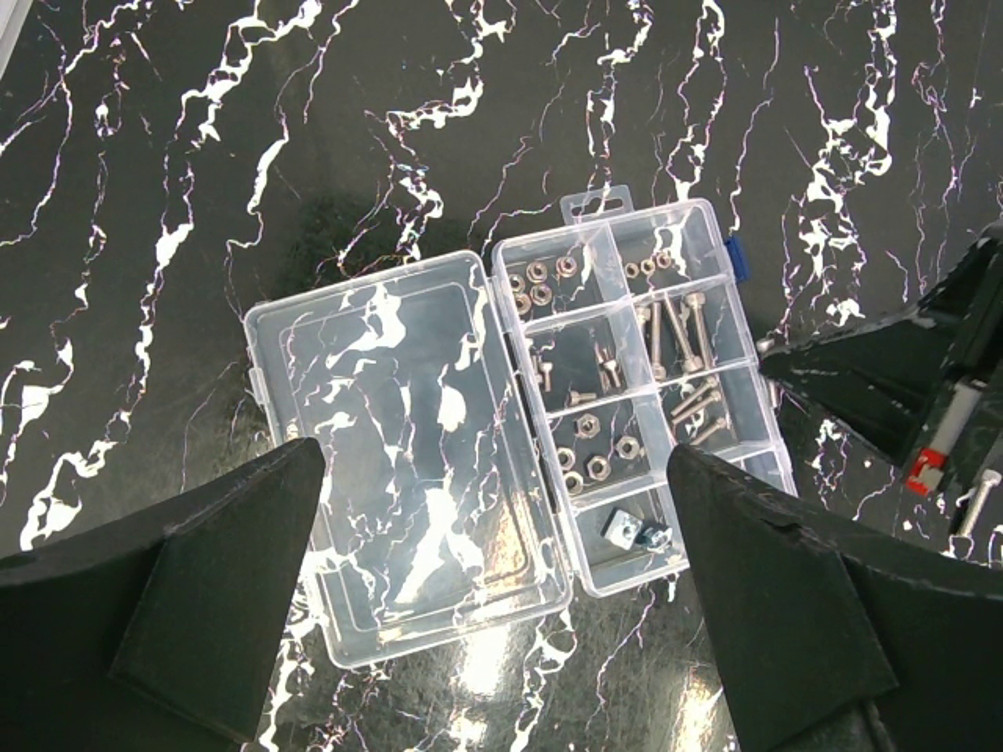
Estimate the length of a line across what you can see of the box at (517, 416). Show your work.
True span ≈ 21.0 cm
Opposite edges: (468, 252), (571, 596)
Span in the image = √((571 - 468)² + (596 - 252)²) = 359 px
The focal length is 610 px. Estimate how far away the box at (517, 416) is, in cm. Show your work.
Depth = focal length × true span / span in the image = 610 × 21.0 / 359 = 35.7 cm
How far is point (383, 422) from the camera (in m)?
0.349
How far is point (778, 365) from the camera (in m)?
0.295
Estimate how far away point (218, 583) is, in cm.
9.5
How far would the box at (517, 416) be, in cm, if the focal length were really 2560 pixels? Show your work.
Depth = focal length × true span / span in the image = 2560 × 21.0 / 359 = 149.7 cm
